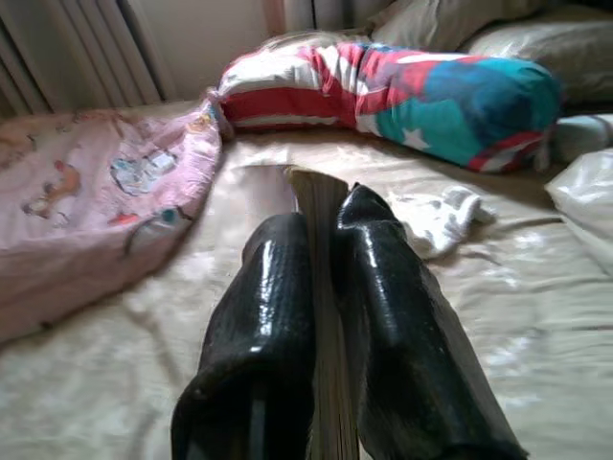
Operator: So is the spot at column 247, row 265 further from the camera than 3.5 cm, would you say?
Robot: Yes.
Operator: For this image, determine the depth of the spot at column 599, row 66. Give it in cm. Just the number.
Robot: 77.2
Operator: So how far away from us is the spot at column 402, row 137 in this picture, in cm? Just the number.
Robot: 78.6
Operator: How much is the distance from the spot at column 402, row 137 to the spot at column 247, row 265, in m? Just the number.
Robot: 0.771
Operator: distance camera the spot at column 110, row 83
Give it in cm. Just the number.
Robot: 138.3
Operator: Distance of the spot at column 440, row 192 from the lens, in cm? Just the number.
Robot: 69.1
